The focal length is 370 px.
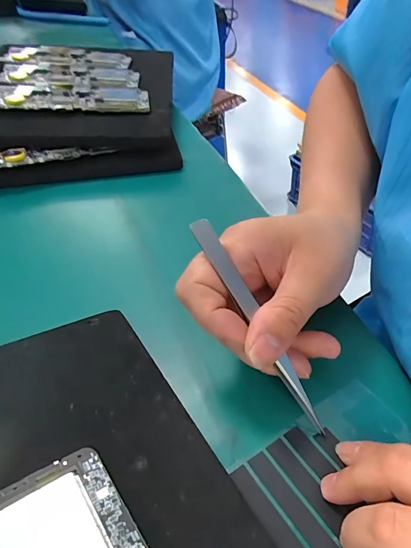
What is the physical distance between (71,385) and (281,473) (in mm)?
119

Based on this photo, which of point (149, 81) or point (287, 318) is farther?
point (149, 81)

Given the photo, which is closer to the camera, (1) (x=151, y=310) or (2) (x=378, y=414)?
(2) (x=378, y=414)

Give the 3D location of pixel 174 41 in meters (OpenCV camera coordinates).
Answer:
(-0.060, -0.539, 1.028)

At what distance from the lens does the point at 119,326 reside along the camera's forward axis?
0.24 meters

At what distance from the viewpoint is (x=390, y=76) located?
23.8cm

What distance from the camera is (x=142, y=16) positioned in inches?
37.97

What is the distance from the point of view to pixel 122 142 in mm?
396

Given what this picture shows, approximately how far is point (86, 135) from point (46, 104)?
0.241 feet

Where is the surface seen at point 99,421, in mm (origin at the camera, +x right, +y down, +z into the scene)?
(-52, 75, 180)

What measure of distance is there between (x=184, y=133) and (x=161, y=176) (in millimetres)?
67

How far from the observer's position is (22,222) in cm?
37.8

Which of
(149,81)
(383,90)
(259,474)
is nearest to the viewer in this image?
(259,474)

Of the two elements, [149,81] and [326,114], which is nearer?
[326,114]

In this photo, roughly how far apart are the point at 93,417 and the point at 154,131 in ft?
0.98

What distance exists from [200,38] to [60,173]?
85.9 cm

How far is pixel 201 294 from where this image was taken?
6.86 inches

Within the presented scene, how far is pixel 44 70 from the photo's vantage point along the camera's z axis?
1.655ft

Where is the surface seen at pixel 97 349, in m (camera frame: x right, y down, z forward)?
(-0.061, 0.047, 0.219)

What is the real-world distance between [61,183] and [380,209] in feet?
0.96

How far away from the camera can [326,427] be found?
7.07 inches

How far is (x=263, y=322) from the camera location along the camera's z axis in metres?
0.17

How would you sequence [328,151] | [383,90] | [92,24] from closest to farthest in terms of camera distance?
[383,90] → [328,151] → [92,24]
